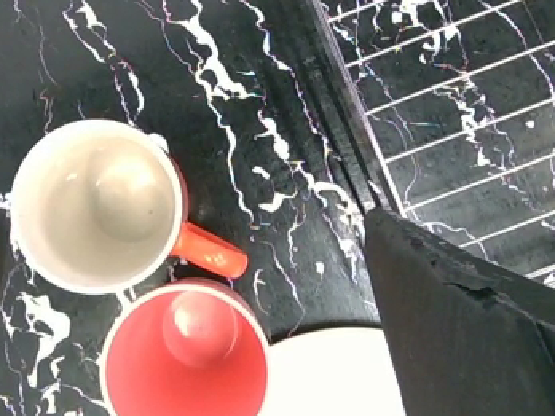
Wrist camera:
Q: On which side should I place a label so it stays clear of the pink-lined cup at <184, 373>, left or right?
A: Right.
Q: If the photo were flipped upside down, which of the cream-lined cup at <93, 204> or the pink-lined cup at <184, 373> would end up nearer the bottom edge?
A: The cream-lined cup.
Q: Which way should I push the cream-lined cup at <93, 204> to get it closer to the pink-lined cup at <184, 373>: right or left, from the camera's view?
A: Right.
